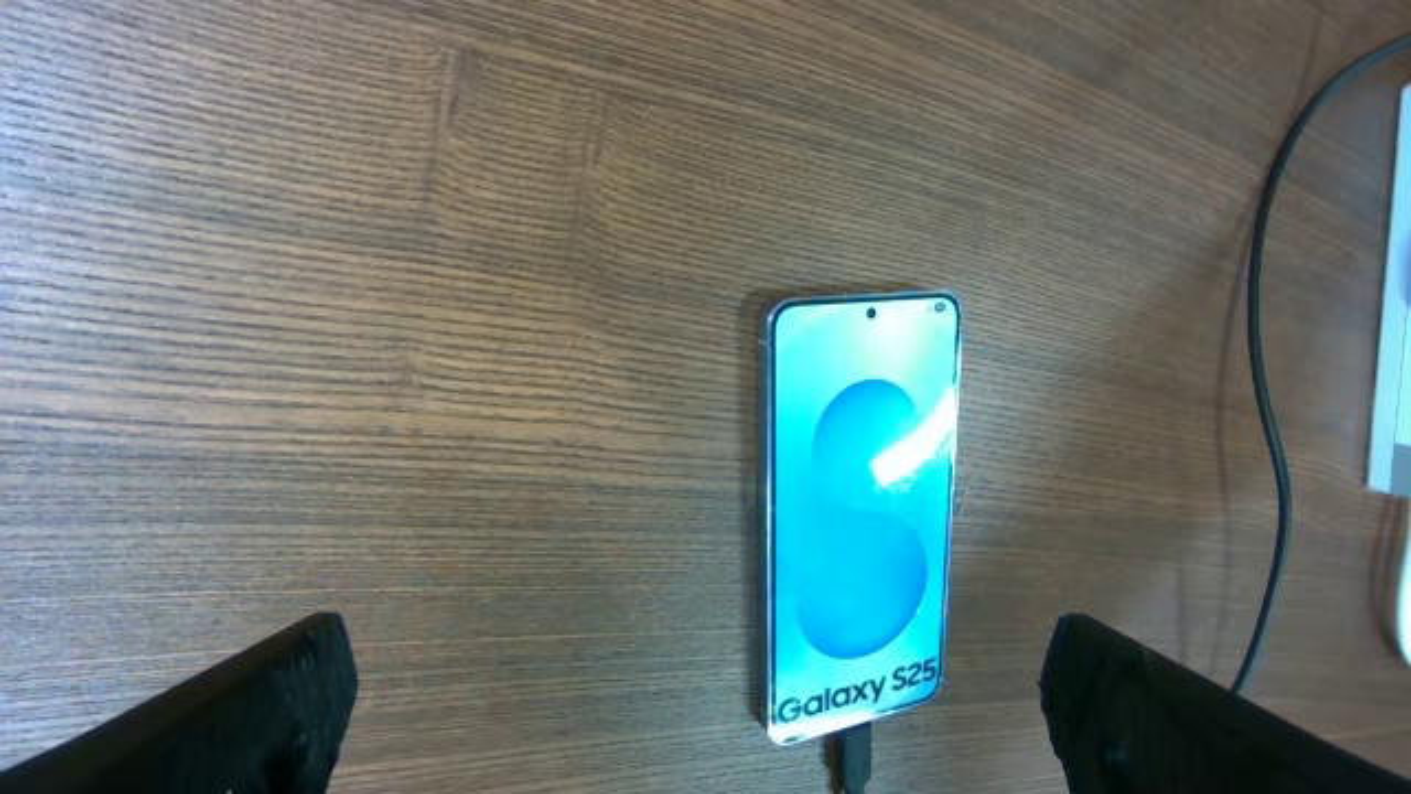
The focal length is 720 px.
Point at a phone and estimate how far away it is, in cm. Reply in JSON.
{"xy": [860, 378], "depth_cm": 21.9}
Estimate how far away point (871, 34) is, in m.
0.211
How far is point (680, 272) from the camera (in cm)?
19.9
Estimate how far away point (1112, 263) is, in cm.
26.9
